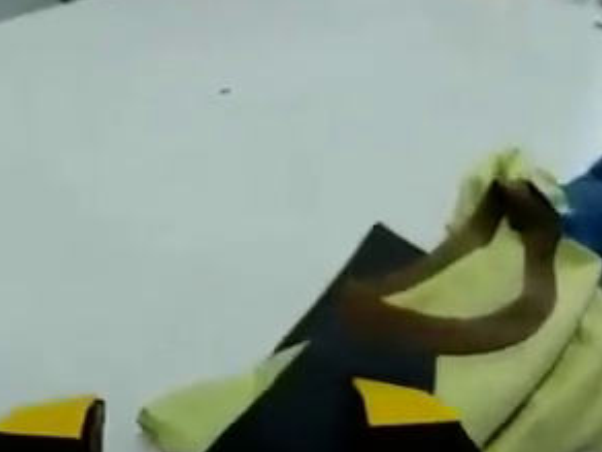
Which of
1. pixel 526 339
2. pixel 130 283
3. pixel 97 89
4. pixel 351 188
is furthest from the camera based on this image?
pixel 97 89

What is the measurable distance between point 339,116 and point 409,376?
0.287m

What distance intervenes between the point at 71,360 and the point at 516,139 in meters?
0.422

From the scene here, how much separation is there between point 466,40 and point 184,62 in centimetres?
45.9

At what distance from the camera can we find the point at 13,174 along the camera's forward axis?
29.9 cm

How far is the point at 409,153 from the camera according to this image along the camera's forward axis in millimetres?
360

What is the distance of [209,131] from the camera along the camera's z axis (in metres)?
0.363

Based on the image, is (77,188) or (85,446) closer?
(85,446)

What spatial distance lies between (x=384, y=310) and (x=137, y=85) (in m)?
0.368

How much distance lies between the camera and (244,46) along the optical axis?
524 mm

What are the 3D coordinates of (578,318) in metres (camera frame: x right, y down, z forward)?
(0.145, 0.049, 0.190)

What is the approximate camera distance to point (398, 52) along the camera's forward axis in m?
0.551

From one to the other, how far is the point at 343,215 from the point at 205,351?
0.133m

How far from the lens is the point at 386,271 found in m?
0.255

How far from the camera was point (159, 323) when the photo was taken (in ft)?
0.718

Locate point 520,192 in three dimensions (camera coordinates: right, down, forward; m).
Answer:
(0.128, -0.016, 0.231)

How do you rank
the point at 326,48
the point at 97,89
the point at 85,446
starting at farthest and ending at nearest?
the point at 326,48 → the point at 97,89 → the point at 85,446

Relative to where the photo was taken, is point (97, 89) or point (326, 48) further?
point (326, 48)

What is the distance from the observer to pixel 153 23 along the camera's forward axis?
599mm

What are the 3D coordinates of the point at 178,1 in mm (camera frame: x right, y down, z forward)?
(-215, -416, 711)

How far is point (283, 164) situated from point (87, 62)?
12.89 inches

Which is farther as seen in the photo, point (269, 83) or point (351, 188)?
point (269, 83)

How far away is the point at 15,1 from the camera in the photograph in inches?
69.99
